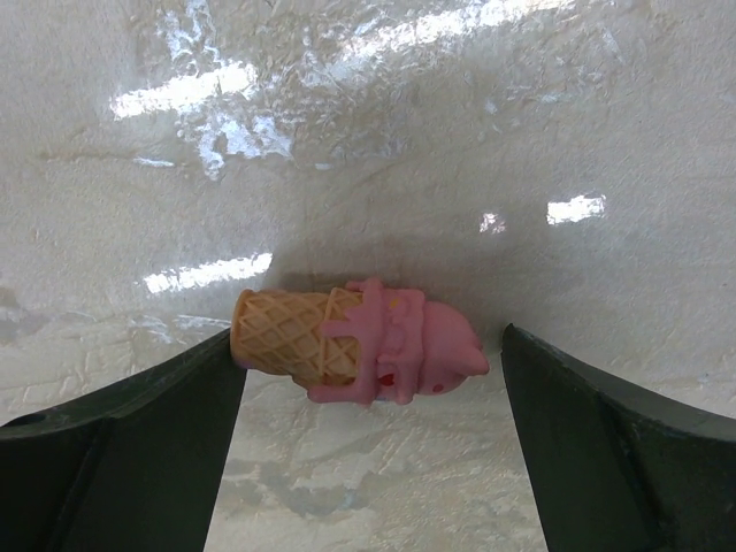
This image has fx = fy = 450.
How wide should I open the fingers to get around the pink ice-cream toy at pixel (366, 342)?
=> 3.5 centimeters
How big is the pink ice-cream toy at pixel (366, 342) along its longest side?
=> 7.0 centimeters
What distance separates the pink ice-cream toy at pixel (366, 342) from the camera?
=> 11.7 centimeters
